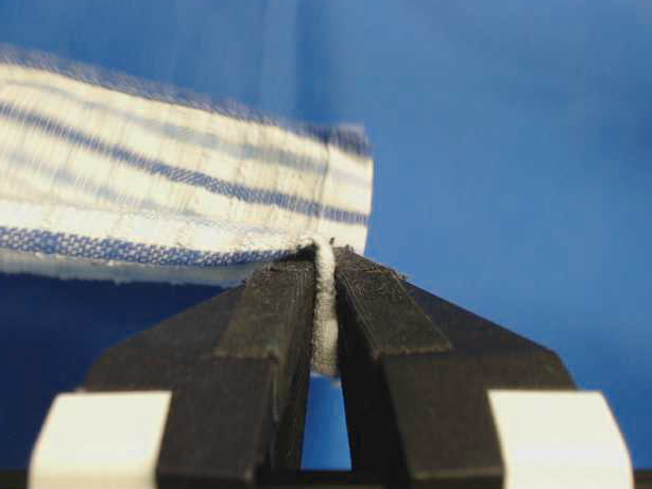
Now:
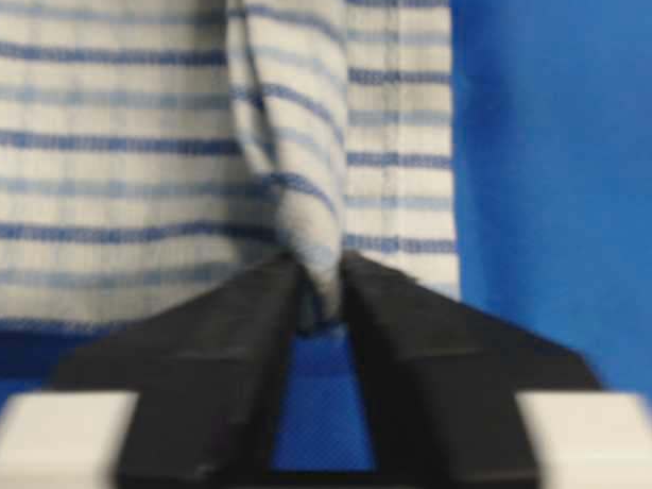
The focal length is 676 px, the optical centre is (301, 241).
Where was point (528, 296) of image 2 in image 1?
out of view
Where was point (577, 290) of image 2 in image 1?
out of view
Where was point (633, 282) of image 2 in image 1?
out of view
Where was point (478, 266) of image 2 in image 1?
out of view
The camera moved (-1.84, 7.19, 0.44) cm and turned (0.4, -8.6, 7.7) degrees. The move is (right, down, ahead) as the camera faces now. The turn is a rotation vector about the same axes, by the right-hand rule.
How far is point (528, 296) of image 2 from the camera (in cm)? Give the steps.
Match in image 1: out of view, so can't triangulate
Depth ≈ 18.7 cm
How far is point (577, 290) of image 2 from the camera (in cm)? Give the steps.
Match in image 1: out of view, so can't triangulate
Depth ≈ 18.9 cm
